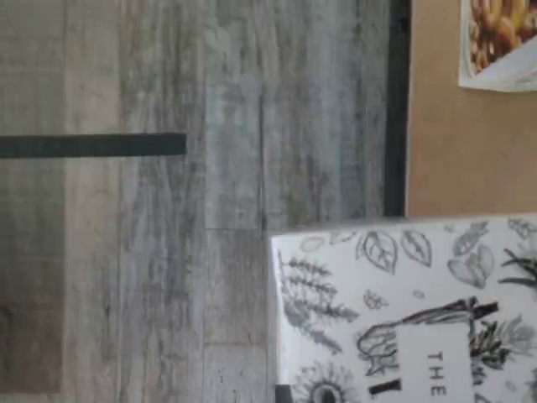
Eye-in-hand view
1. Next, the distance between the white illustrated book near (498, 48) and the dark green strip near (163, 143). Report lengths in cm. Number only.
26.4
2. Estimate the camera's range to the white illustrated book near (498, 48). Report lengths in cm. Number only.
28.3
